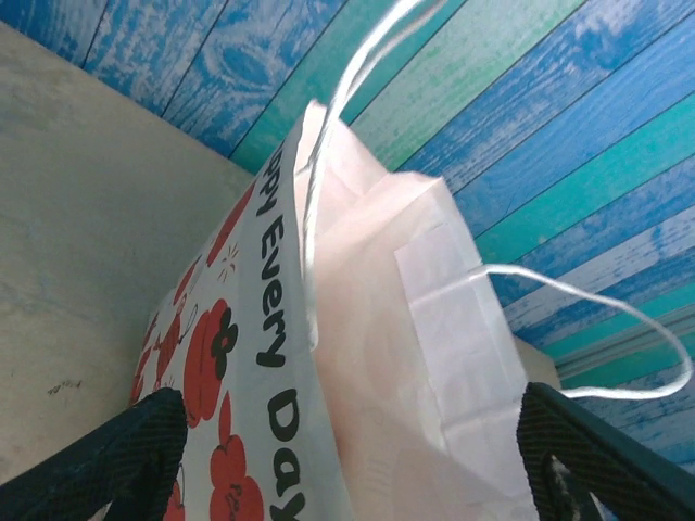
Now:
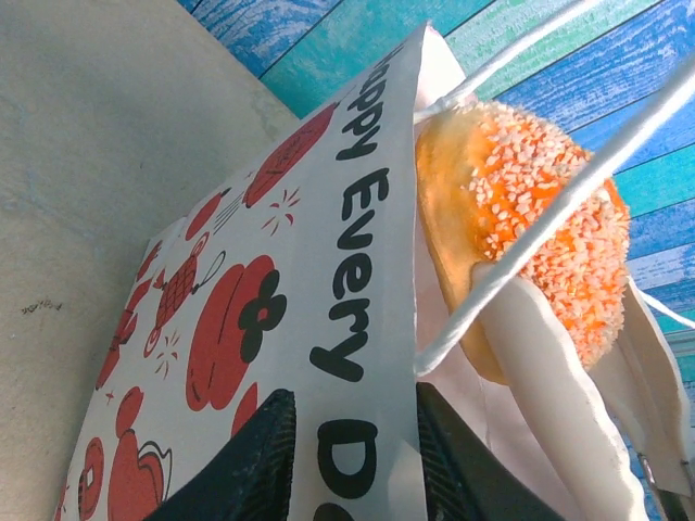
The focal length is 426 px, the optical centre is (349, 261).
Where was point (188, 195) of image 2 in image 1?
[178, 270]
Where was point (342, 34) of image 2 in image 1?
[292, 108]
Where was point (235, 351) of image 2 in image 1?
[211, 374]
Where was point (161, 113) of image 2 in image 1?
[146, 205]
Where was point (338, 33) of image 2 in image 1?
[288, 108]
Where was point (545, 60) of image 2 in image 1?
[470, 94]
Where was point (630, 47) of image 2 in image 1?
[539, 70]
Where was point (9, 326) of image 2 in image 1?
[38, 407]
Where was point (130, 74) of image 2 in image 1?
[115, 178]
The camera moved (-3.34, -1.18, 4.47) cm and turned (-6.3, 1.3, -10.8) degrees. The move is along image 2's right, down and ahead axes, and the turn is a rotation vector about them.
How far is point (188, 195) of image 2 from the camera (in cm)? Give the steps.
Match in image 1: (178, 270)
Lens distortion: small
Without the rotation = (178, 270) rotated by (6.3, -1.3, 10.8) degrees = (171, 189)
Shift in x = 171 − 188 = -17 px
Pixels from centre = 171 − 349 = -178 px
Depth = (focal length × move right − pixels from centre × move ahead) / shift = (426 × (-3.34) − (-178) × 4.47) / (-17) = (-1422.84 − (-795.66)) / (-17) = -627.18 / (-17) = 36.9 cm
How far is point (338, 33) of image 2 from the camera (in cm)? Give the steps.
Match in image 1: (288, 108)
Lens distortion: small
Without the rotation = (288, 108) rotated by (6.3, -1.3, 10.8) degrees = (311, 42)
Shift in x = 311 − 338 = -27 px
Pixels from centre = 311 − 349 = -38 px
Depth = (focal length × move right − pixels from centre × move ahead) / shift = (426 × (-3.34) − (-38) × 4.47) / (-27) = (-1422.84 − (-169.86)) / (-27) = -1252.98 / (-27) = 46.4 cm
